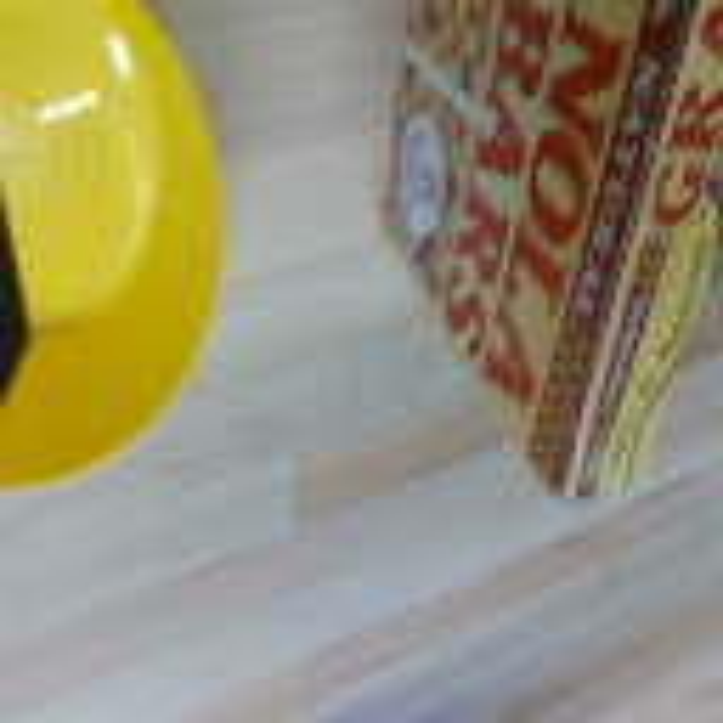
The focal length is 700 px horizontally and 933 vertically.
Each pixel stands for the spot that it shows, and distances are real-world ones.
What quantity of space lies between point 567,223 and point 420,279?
0.256ft

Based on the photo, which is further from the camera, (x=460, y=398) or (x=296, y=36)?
(x=460, y=398)

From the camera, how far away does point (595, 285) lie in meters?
0.189

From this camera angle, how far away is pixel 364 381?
1.063 ft

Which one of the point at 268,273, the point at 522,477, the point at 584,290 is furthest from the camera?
the point at 522,477

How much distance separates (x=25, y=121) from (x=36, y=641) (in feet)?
0.579

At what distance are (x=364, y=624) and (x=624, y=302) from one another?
25.4cm

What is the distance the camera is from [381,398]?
0.332 metres

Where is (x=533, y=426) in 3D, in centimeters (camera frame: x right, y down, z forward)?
(5.2, 1.5, 21.2)

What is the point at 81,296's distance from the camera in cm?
25.2

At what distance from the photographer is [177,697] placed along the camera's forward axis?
36.1 centimetres

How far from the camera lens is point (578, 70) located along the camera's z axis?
189mm

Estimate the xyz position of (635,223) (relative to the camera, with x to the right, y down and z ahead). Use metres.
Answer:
(0.070, -0.026, 0.180)

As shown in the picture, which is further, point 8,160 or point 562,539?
point 562,539

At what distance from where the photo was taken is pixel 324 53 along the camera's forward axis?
0.253 meters

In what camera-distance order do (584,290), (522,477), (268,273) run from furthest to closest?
1. (522,477)
2. (268,273)
3. (584,290)

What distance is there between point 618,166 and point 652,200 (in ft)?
0.035

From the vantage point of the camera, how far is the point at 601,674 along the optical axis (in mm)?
538

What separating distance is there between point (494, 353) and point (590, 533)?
26.2 centimetres

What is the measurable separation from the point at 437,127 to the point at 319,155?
48 millimetres

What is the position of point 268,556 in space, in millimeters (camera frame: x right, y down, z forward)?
(-47, 73, 345)

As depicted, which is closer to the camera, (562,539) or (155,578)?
(155,578)

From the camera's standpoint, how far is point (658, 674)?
0.579m
